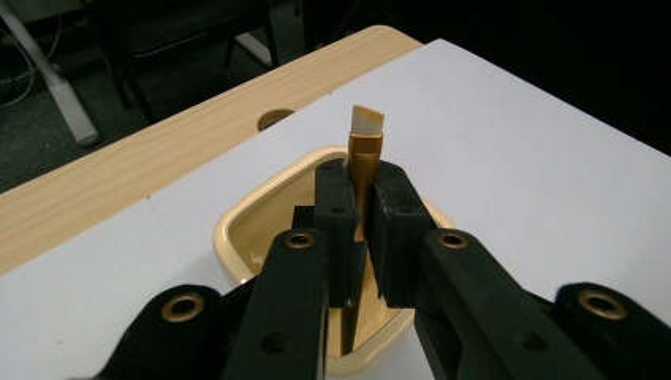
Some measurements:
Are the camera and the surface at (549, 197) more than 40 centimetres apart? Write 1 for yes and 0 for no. 0
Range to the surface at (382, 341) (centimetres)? 11.6 centimetres.
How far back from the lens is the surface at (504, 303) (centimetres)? 5.6 centimetres.
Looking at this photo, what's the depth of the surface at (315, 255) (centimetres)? 6.9 centimetres.
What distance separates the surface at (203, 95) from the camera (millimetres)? 1290 millimetres.
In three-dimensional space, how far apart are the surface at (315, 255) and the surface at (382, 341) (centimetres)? 6.3 centimetres.
